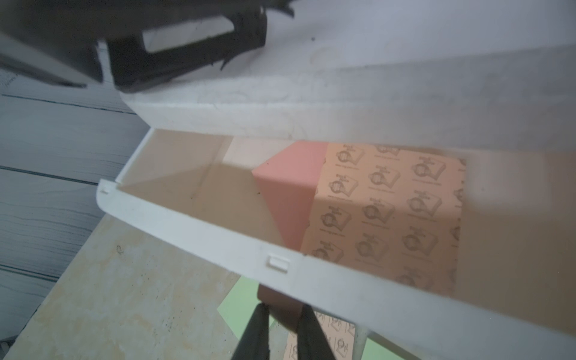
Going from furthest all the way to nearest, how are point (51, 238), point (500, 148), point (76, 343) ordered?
point (51, 238) → point (76, 343) → point (500, 148)

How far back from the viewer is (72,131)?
1.493ft

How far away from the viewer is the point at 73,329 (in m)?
0.368

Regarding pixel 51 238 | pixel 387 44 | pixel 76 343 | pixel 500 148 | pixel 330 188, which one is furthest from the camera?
pixel 51 238

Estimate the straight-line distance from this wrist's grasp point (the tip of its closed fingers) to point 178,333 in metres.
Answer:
0.308

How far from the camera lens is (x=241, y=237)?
8.1 cm

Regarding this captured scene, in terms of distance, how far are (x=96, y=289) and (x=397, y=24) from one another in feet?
1.884

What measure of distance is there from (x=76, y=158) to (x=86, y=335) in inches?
13.69

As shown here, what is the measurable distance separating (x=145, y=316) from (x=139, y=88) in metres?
0.383

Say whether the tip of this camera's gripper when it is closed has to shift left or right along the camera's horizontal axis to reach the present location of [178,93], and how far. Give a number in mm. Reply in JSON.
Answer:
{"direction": "left", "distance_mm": 50}

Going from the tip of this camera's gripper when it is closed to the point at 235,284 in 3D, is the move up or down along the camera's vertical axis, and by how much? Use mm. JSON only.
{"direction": "down", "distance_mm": 88}

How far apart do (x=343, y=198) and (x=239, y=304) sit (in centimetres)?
26.8

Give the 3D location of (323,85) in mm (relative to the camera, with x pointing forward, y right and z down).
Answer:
(70, 14, -33)

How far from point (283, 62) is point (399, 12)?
0.179 ft

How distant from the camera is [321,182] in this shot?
4.43 inches

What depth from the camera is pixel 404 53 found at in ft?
0.271

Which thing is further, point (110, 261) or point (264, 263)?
point (110, 261)

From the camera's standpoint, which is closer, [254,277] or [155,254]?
[254,277]

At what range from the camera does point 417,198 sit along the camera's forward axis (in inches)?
3.95

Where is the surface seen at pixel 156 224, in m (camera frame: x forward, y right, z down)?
(0.095, -0.060, 0.016)

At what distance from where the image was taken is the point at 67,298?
404 millimetres

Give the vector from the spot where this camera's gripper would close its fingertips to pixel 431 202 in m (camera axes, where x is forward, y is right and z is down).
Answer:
(0.004, 0.072, -0.044)

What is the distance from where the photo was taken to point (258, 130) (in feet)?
0.293

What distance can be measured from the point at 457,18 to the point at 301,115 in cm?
7.3

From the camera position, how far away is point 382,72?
2.57 inches

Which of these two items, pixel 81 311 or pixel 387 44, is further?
pixel 81 311

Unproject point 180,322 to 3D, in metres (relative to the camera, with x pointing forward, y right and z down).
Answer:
(0.314, -0.162, 0.195)
